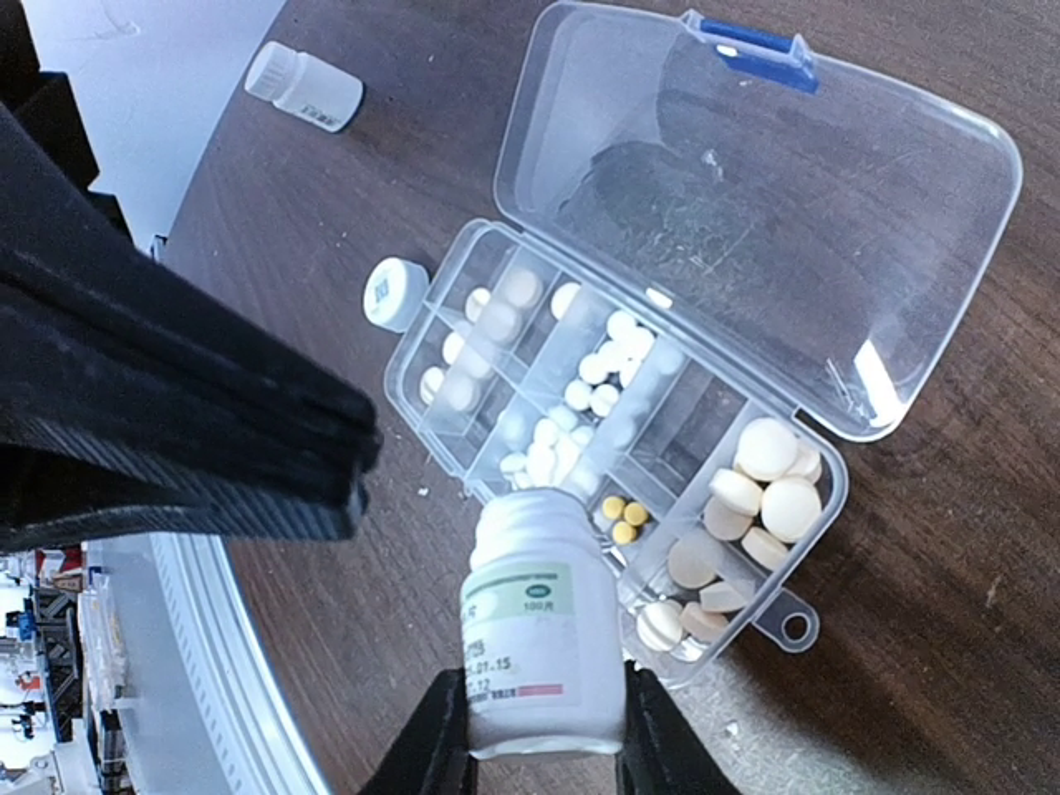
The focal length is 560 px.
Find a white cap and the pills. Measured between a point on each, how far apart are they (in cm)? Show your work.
White cap: pixel (395, 293), depth ~ 19.3 cm
Pills: pixel (605, 403), depth ~ 14.4 cm
Difference in the image plane ~ 7.8 cm
Depth difference = 19.3 - 14.4 = 4.9 cm
Total distance = sqrt(difference in the image plane**2 + depth difference**2) = sqrt(7.8**2 + 4.9**2) = 9.2 cm
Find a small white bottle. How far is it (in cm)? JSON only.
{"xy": [303, 86], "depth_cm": 23.7}
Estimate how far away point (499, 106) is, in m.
0.192
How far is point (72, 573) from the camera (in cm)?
58.7
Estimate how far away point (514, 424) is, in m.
0.162
